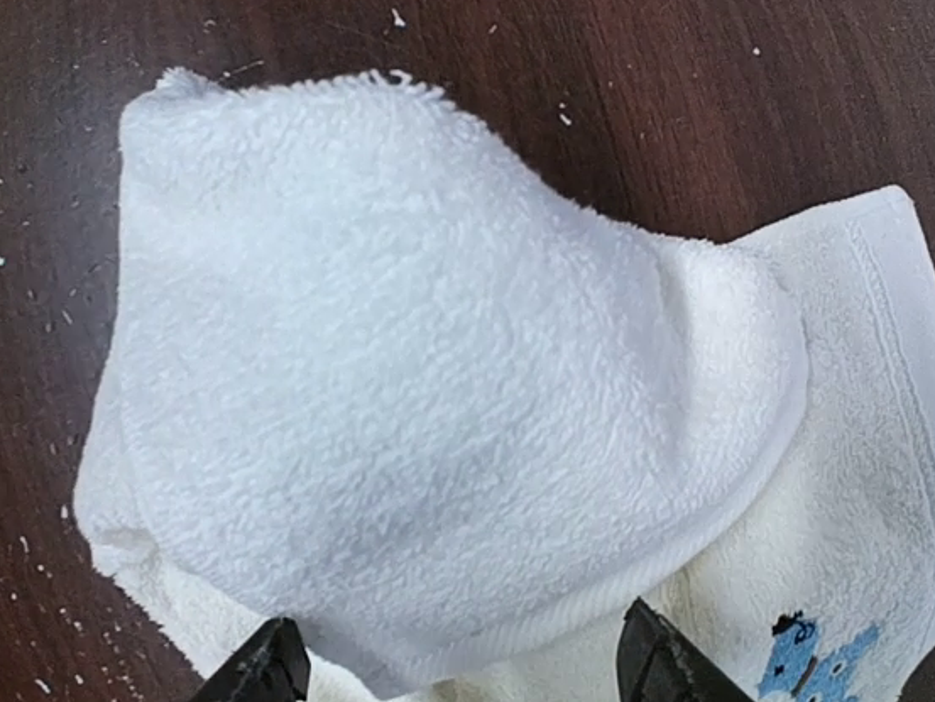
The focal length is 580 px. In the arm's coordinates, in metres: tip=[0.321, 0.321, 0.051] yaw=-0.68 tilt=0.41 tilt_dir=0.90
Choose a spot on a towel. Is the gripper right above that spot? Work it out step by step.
Towel: at (433, 410)
Spot straight below the gripper: (464, 640)
Error right in the image ~ -0.003 m
Error up in the image ~ 0.045 m
Image right, in the arm's axes = (cos(yaw), sin(yaw)) = (cos(-0.68), sin(-0.68)) = (0.778, -0.629)
Image up, in the arm's axes = (-sin(yaw), cos(yaw)) = (0.629, 0.778)
Move = error right * image right + error up * image up = -0.003 * (0.778, -0.629) + 0.045 * (0.629, 0.778) = (0.026, 0.037) m
New position = tip + move = (0.321, 0.321) + (0.026, 0.037) = (0.347, 0.358) m
Distance to move = sqrt(0.026**2 + 0.037**2) = 0.045 m
Lined up (within 0.02 m)? 0.045 >= 0.02, so no
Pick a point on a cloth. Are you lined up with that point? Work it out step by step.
Cloth: at (858, 559)
Spot straight below the gripper: (464, 640)
Error right in the image ~ 0.089 m
Error up in the image ~ 0.005 m
Image right, in the arm's axes = (cos(yaw), sin(yaw)) = (cos(-0.68), sin(-0.68)) = (0.778, -0.629)
Image up, in the arm's axes = (-sin(yaw), cos(yaw)) = (0.629, 0.778)
Move = error right * image right + error up * image up = 0.089 * (0.778, -0.629) + 0.005 * (0.629, 0.778) = (0.072, -0.052) m
New position = tip + move = (0.321, 0.321) + (0.072, -0.052) = (0.393, 0.269) m
Distance to move = sqrt(0.072**2 + (-0.052)**2) = 0.089 m
Lined up (within 0.02 m)? 0.089 >= 0.02, so no
